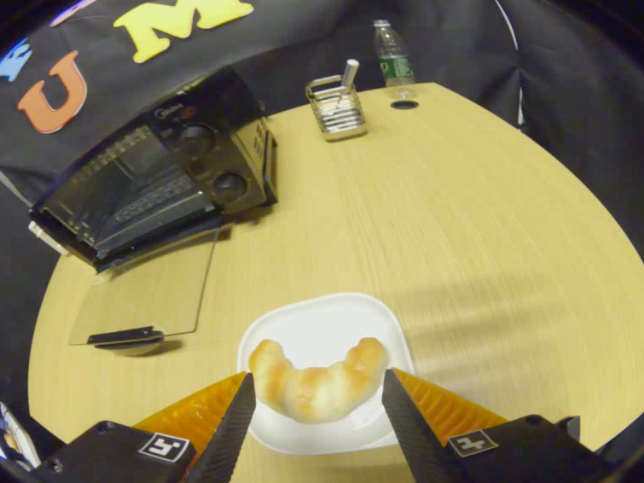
**Question:** Tell me: point (353, 267) or point (386, 463), which is nearer the camera?
**Answer:** point (386, 463)

**Question:** I want to know how far point (386, 463) is from point (203, 200).
**Answer:** approx. 14.1 inches

**Question:** Estimate the distance from the camera to point (515, 142).
**Answer:** approx. 11.5 inches

**Question:** Between point (147, 257) and point (368, 400), what's the distance?
**Answer:** approx. 14.6 inches

**Question:** Is point (203, 200) nearer the camera than point (217, 321), or is it the reverse?
**Answer:** point (217, 321)

